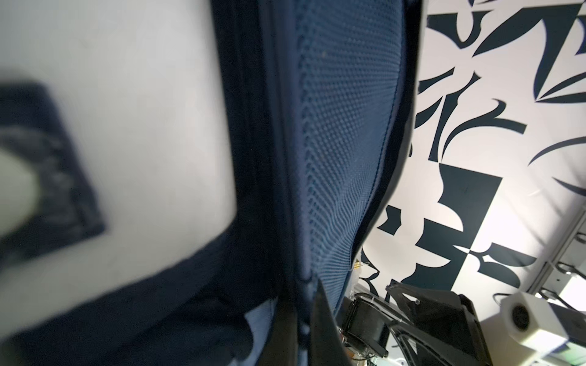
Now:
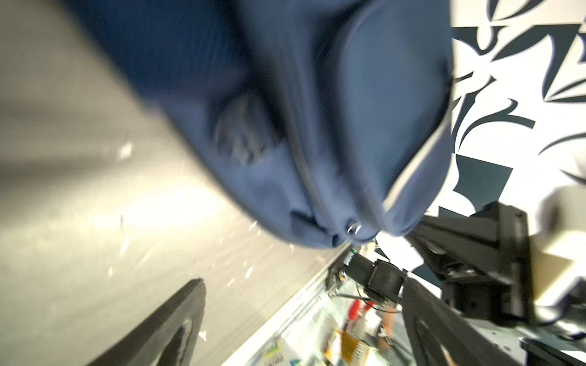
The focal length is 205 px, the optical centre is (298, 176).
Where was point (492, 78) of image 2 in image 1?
[475, 75]
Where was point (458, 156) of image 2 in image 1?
[441, 166]
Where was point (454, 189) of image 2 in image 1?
[439, 201]
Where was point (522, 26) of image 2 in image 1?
[509, 10]
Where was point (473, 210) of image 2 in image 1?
[461, 225]
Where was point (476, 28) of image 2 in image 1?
[455, 15]
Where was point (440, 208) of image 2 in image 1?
[425, 220]
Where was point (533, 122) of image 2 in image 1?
[524, 125]
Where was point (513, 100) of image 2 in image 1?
[500, 101]
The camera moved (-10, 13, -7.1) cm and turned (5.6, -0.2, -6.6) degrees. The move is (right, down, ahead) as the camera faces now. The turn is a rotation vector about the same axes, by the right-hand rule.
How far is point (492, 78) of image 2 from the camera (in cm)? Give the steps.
Same point in image 1: (475, 75)
Lens distortion: small, but non-square pixels can throw off triangulation
Depth by eye: about 56.4 cm
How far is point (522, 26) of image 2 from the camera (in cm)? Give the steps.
Same point in image 1: (509, 10)
Lens distortion: small, but non-square pixels can throw off triangulation
Depth by eye: about 51.8 cm
